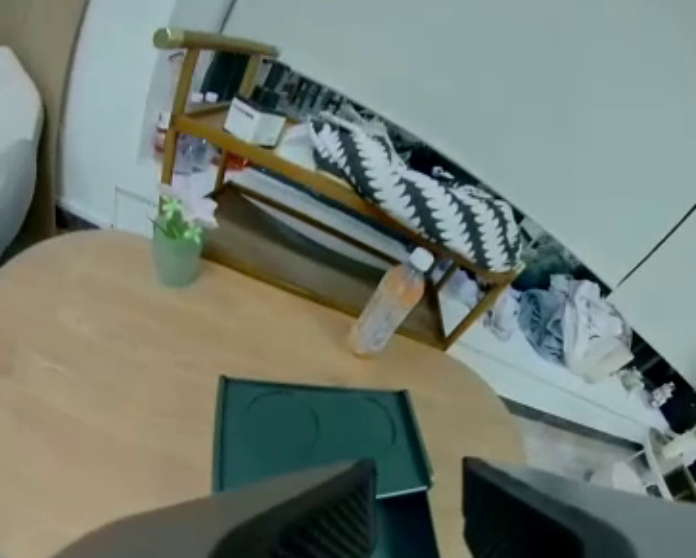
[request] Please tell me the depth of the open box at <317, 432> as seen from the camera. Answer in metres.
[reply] approximately 0.311m
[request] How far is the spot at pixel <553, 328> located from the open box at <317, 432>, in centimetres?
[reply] approximately 108.1cm
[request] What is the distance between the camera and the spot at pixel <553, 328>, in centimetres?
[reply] approximately 96.5cm
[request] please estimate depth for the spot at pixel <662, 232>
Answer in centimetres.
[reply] approximately 76.5cm
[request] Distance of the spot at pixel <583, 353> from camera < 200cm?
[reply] yep
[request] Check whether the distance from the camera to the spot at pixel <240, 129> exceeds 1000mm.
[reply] nope
